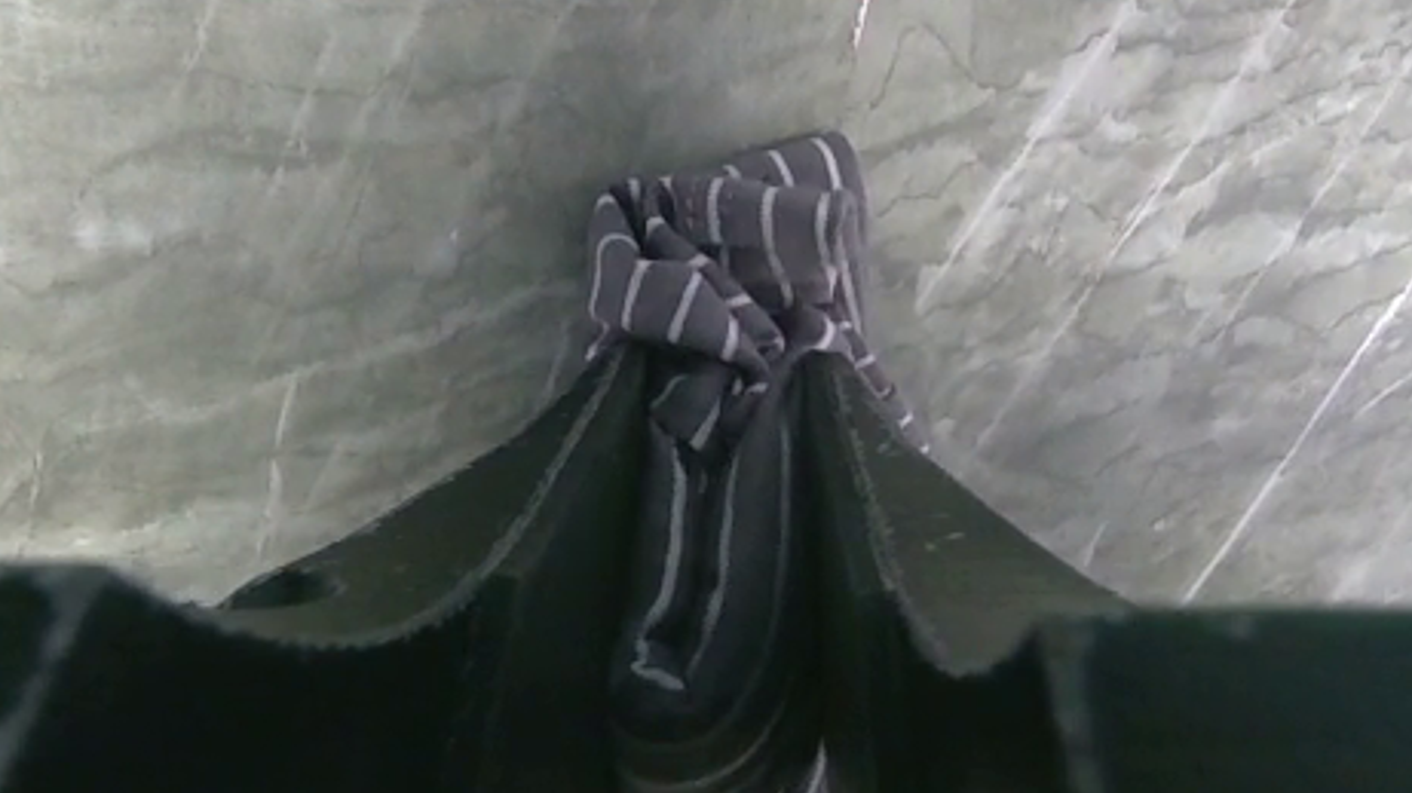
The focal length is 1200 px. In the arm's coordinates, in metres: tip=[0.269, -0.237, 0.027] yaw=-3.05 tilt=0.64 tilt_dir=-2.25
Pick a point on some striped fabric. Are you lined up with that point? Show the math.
Striped fabric: pixel (724, 267)
Spot straight below the gripper: (729, 373)
Error right in the picture ≈ 0.002 m
Error up in the picture ≈ 0.011 m
Picture right, in the arm's axes = (cos(yaw), sin(yaw)) = (cos(-3.05), sin(-3.05)) = (-0.996, -0.091)
Picture up, in the arm's axes = (-sin(yaw), cos(yaw)) = (0.091, -0.996)
Move = error right * picture right + error up * picture up = 0.002 * (-0.996, -0.091) + 0.011 * (0.091, -0.996) = (-0.001, -0.011) m
Goal = tip + move = (0.269, -0.237) + (-0.001, -0.011) = (0.268, -0.248) m
Distance to move = sqrt((-0.001)^2 + (-0.011)^2) = 0.011 m
Lined up (within 0.02 m)? 0.011 < 0.02, so yes
